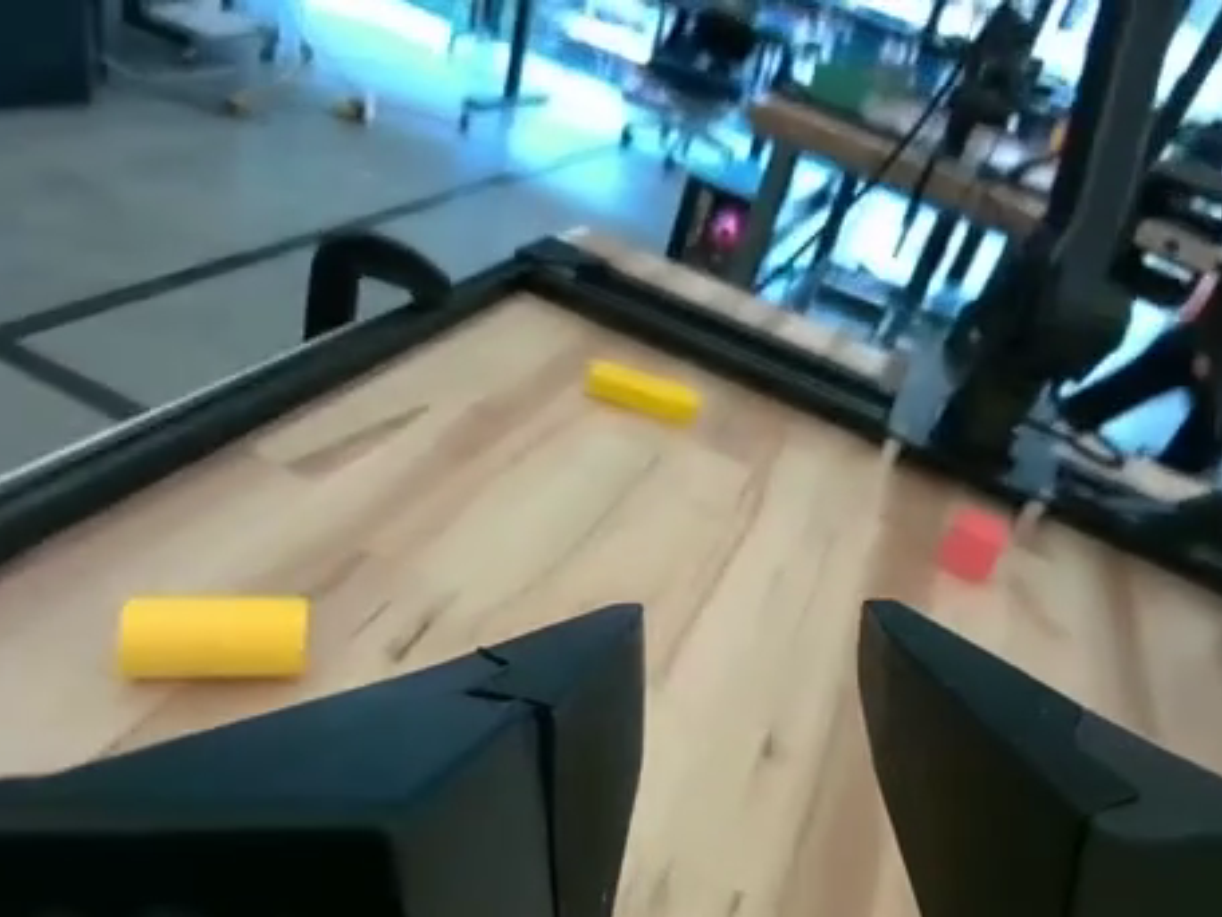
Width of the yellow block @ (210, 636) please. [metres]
Around 0.030 m, I'd say.

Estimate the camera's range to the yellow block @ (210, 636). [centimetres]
About 31.3 cm.

